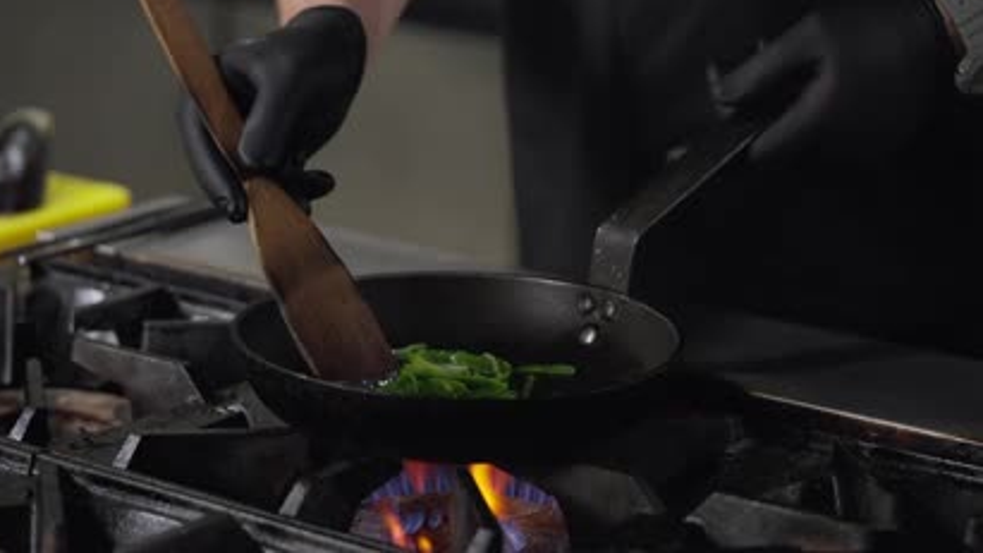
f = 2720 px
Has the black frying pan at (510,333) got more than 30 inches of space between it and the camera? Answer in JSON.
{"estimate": true}
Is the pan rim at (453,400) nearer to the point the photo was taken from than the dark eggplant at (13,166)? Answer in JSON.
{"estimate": true}
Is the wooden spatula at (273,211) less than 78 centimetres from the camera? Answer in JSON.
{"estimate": false}
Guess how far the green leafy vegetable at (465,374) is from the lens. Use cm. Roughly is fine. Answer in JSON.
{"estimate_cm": 153}
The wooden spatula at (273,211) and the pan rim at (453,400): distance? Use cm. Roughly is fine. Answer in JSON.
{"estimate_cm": 20}
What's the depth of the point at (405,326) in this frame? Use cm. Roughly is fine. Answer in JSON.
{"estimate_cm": 166}
